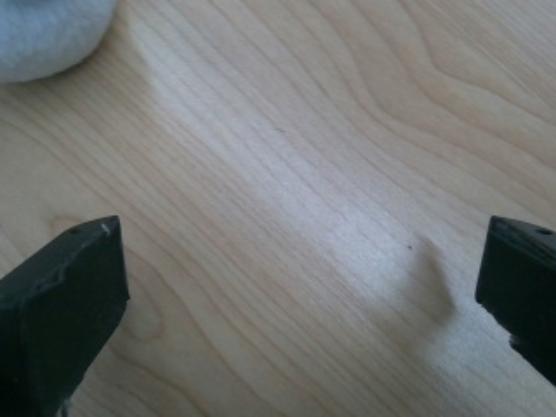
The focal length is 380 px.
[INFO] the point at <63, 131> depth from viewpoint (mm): 116
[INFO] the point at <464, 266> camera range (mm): 113
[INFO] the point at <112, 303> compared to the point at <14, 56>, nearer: point at <112, 303>
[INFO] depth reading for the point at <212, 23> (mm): 128
